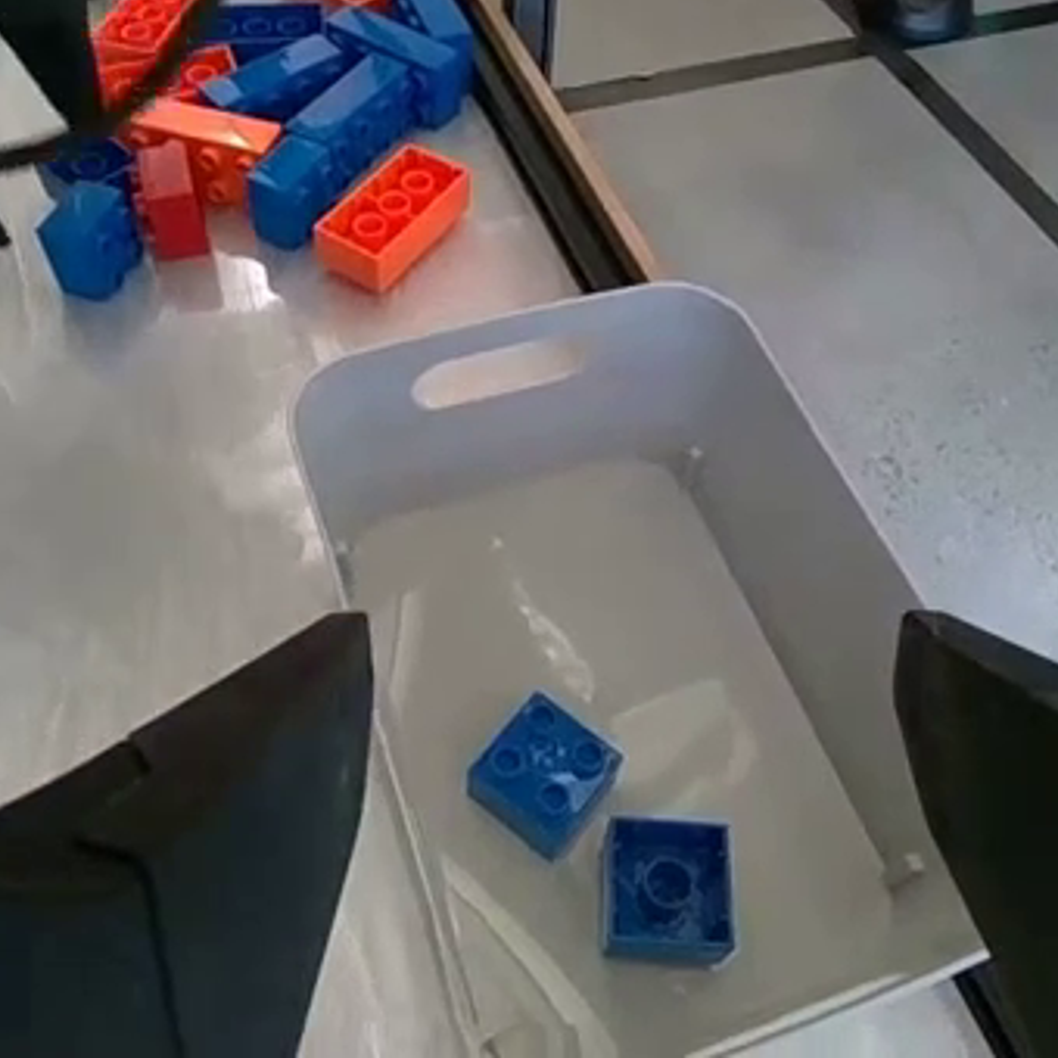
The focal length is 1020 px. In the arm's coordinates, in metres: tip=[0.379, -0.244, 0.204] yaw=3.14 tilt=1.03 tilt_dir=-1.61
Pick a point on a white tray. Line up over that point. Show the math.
White tray: pixel (608, 406)
Spot straight below the gripper: (522, 1031)
Offset right in the image ≈ 0.024 m
Offset up in the image ≈ 0.174 m
Image right, in the arm's axes = (cos(yaw), sin(yaw)) = (cos(3.14), sin(3.14)) = (-1.000, 0.002)
Image up, in the arm's axes = (-sin(yaw), cos(yaw)) = (-0.002, -1.000)
Move = offset right · image right + offset up · image up = 0.024 · (-1.000, 0.002) + 0.174 · (-0.002, -1.000) = (-0.024, -0.174) m
Target = tip + move = (0.379, -0.244) + (-0.024, -0.174) = (0.355, -0.418) m
Distance to move = √((-0.024)² + (-0.174)²) = 0.176 m
Already lined up (within 0.02 m)? 0.176 ≥ 0.02, so no
